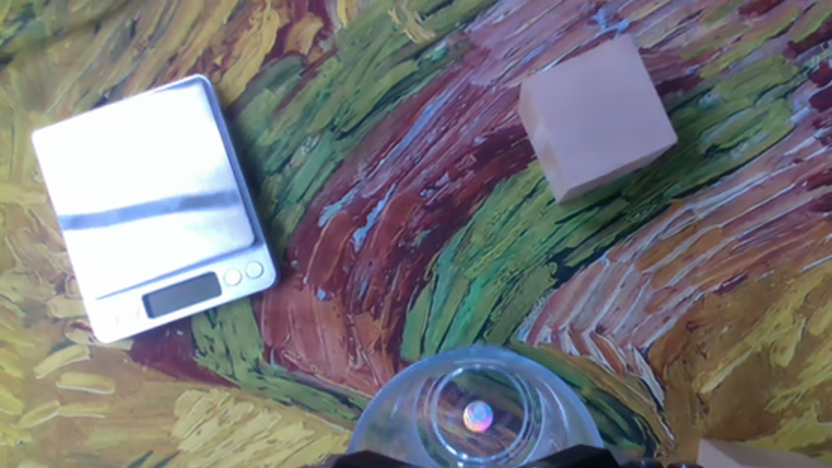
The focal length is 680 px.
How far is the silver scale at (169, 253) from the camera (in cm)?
37.8
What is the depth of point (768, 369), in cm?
38.5
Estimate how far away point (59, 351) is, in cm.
38.5
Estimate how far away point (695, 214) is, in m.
0.388
